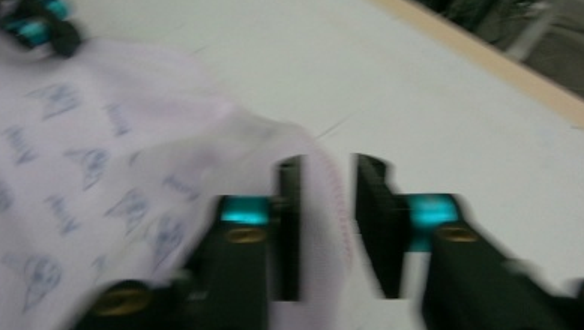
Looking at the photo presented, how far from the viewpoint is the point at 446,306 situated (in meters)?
0.06

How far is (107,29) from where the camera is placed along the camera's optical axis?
31.4 centimetres

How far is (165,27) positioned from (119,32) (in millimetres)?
43

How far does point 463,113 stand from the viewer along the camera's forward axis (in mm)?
276

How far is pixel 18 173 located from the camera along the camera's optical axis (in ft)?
0.70

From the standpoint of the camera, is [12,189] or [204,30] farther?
[204,30]

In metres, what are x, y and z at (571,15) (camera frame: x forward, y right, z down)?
(1.619, 1.395, -0.746)

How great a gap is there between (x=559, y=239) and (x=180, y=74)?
0.995 ft

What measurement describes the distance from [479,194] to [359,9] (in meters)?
0.24

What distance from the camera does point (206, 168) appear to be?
8.48 inches

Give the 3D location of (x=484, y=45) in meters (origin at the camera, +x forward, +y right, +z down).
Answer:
(0.340, 0.202, -0.125)

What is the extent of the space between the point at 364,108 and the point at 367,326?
0.17 m

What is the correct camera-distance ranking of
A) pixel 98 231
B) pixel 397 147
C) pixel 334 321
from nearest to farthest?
pixel 334 321 < pixel 98 231 < pixel 397 147

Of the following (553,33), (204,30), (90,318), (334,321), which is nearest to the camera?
(90,318)

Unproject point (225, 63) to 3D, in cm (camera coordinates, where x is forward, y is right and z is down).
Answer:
(29.0, -5.8, -8.9)

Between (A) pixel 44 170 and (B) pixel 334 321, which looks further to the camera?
(A) pixel 44 170

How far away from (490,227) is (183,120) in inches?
9.07

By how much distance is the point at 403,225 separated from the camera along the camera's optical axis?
8.0 centimetres

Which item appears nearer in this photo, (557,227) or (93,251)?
(93,251)

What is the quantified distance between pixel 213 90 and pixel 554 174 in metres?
0.27

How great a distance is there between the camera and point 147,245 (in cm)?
18.9

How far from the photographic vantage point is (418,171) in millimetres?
238

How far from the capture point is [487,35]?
1.45 meters
